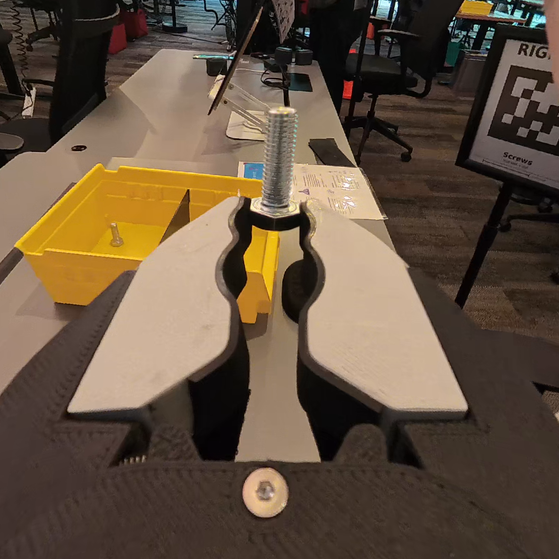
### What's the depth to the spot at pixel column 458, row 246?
Approximately 186.3 centimetres.

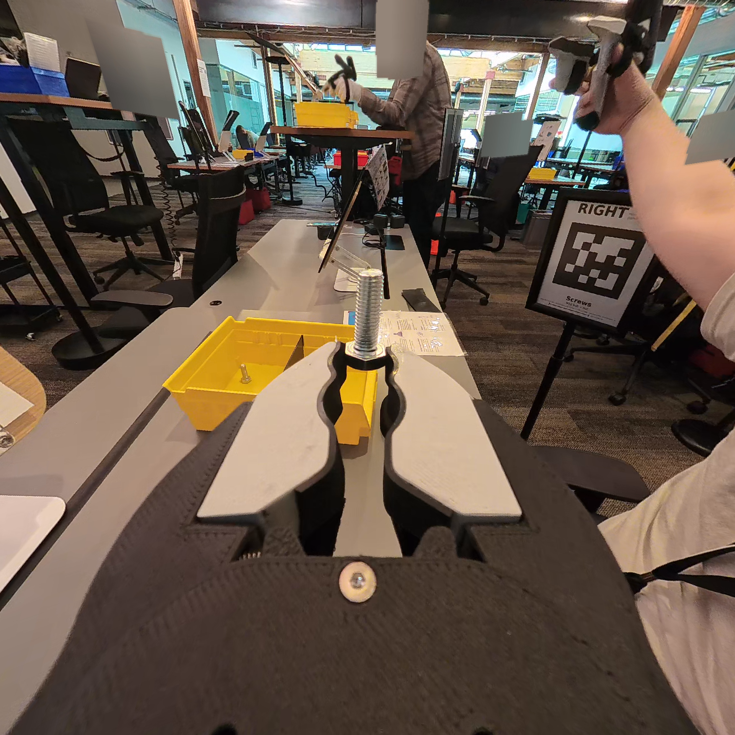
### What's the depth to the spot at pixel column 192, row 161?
Approximately 386.9 centimetres.

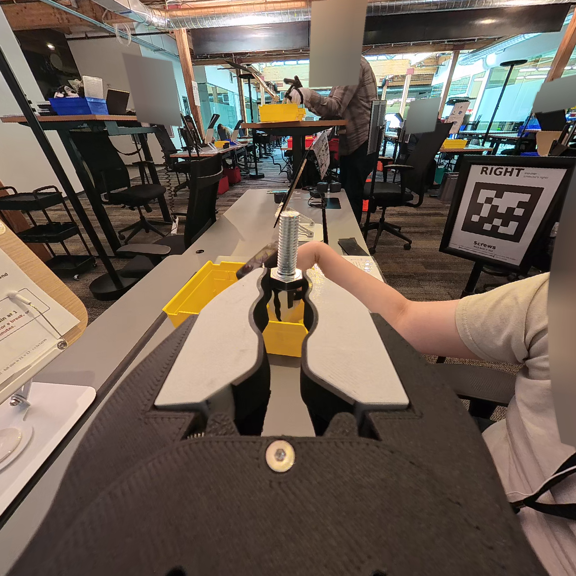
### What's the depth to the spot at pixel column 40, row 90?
Approximately 437.8 centimetres.

